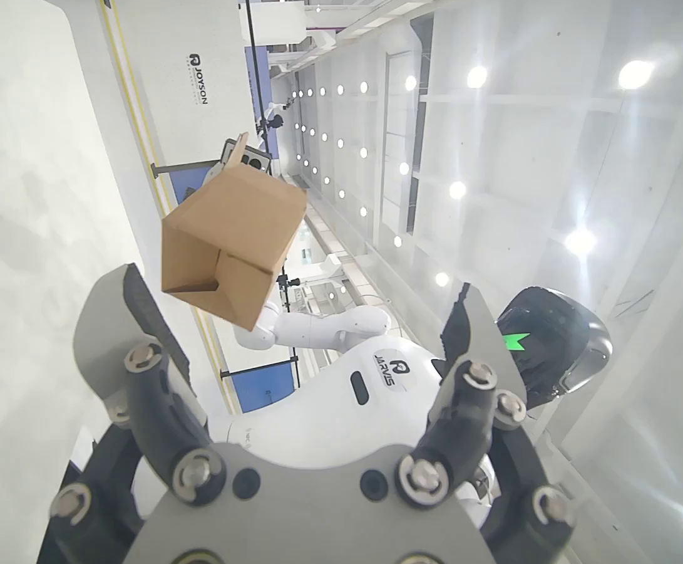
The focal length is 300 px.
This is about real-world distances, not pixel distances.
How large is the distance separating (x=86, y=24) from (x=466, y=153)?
4856 mm

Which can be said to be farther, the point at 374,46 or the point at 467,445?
the point at 374,46

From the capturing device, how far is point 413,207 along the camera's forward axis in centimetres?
619.7

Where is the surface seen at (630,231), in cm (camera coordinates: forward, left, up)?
(329.6, -312.0, 54.1)

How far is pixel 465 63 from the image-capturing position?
14.460 feet

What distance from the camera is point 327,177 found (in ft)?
26.105

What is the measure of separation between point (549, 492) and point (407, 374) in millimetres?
471

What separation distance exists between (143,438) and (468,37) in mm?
5832

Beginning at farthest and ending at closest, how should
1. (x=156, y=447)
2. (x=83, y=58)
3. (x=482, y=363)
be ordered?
(x=83, y=58), (x=482, y=363), (x=156, y=447)

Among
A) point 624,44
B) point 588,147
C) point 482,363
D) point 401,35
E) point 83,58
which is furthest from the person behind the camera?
point 401,35

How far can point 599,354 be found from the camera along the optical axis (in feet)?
1.677

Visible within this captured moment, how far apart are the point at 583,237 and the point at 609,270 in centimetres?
47.0

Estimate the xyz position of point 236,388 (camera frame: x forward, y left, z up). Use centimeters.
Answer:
(448.3, 159.7, -162.8)

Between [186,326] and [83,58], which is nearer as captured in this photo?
[83,58]

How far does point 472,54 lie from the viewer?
426.6 cm

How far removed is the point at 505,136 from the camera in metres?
4.246

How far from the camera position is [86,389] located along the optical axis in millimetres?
441

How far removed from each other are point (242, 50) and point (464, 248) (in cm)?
433.3

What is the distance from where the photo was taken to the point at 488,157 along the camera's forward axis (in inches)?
178.99

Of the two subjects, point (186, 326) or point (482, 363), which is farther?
point (186, 326)

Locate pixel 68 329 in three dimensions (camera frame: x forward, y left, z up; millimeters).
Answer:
(413, 421, -75)

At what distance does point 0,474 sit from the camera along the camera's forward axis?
0.251 meters

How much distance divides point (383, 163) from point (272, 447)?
21.586ft
